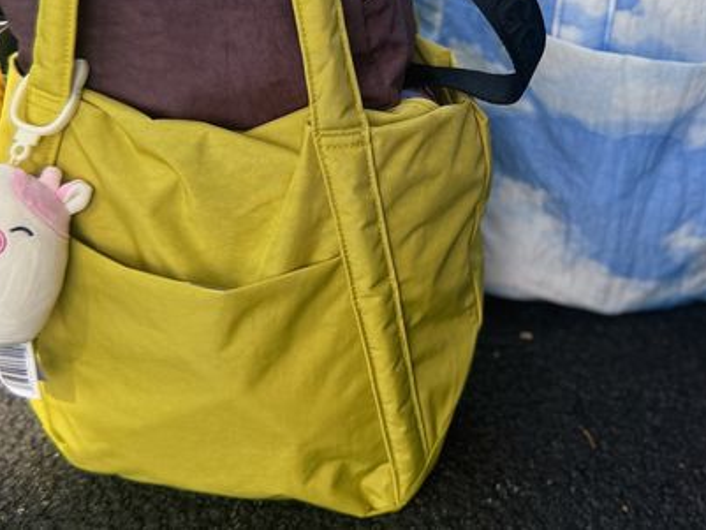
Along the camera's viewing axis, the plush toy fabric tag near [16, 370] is 86 centimetres out.
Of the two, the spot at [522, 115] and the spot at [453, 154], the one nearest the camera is the spot at [453, 154].
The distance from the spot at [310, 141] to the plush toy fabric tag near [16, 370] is 21 centimetres.
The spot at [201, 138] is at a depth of 82 centimetres.
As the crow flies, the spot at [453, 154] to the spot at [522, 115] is 15 centimetres.
